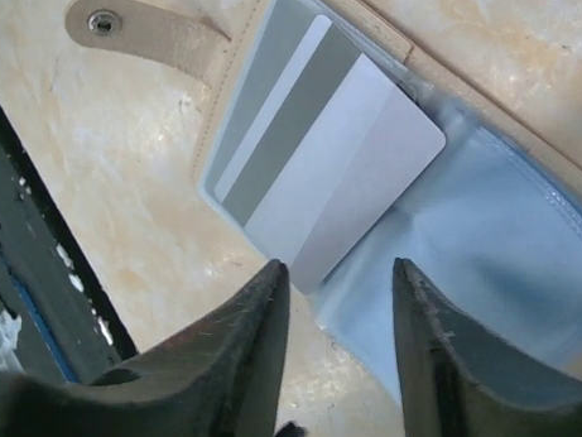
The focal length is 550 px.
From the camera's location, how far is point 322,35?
162mm

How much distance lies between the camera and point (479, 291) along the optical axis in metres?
0.15

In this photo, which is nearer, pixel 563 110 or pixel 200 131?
pixel 563 110

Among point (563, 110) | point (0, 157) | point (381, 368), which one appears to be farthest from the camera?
point (0, 157)

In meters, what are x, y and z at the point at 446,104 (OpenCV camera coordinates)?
(0.044, -0.032, 0.149)

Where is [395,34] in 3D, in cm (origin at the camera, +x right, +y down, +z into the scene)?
(3.1, -5.3, 15.4)

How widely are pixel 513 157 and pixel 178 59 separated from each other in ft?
0.44

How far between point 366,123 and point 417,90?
1.8 centimetres

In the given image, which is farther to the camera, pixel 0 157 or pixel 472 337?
pixel 0 157

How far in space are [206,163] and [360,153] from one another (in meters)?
0.07

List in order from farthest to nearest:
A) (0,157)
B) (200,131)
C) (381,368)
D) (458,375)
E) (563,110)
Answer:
1. (0,157)
2. (200,131)
3. (381,368)
4. (563,110)
5. (458,375)

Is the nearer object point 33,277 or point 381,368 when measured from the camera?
point 381,368

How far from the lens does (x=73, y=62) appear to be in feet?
0.85

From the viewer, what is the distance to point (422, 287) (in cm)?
11.6

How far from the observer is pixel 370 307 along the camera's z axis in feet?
0.59

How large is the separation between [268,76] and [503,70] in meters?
0.08

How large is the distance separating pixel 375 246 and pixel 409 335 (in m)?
0.06

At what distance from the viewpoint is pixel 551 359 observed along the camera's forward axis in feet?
0.49

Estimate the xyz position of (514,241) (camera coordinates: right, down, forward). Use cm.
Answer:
(6.0, 0.6, 14.1)

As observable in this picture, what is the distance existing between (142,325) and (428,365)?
23.2 cm

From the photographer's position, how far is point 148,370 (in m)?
0.08

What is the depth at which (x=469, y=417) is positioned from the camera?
0.06 m

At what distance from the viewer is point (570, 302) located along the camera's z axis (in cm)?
13.8
